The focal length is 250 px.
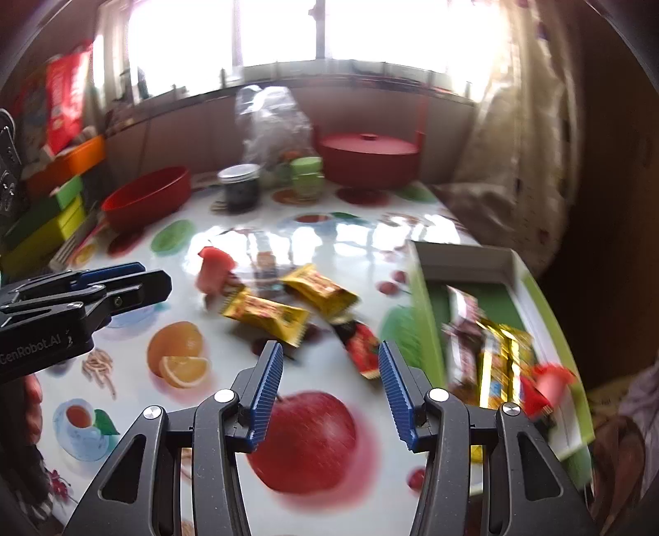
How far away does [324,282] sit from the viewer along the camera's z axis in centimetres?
24.2

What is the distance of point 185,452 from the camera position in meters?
0.137

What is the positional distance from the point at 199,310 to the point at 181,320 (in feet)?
0.077

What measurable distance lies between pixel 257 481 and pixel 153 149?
778 mm

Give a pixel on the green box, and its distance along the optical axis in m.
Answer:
(428, 330), 0.189 m

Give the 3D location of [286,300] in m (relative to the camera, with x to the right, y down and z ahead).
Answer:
(-0.043, 0.020, 0.253)

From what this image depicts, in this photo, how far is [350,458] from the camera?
0.144m

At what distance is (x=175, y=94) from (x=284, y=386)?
2.413ft

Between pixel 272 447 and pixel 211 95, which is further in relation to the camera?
pixel 211 95

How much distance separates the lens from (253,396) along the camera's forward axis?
0.255ft

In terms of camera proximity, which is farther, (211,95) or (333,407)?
(211,95)

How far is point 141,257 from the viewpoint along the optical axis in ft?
1.022

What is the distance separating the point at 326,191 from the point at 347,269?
0.732ft

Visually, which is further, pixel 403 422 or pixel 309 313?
pixel 309 313

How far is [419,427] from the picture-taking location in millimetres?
67

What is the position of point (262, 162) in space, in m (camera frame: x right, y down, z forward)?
(-0.128, -0.228, 0.441)

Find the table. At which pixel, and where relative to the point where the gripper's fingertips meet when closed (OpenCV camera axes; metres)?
(288, 230), offset (-0.058, -0.106, 0.219)

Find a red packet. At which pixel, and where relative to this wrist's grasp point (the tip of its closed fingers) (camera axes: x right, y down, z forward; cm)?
[363, 344], offset (2.6, 1.4, 6.4)

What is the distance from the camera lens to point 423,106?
0.551m

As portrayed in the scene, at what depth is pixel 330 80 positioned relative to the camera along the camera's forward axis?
0.490 metres
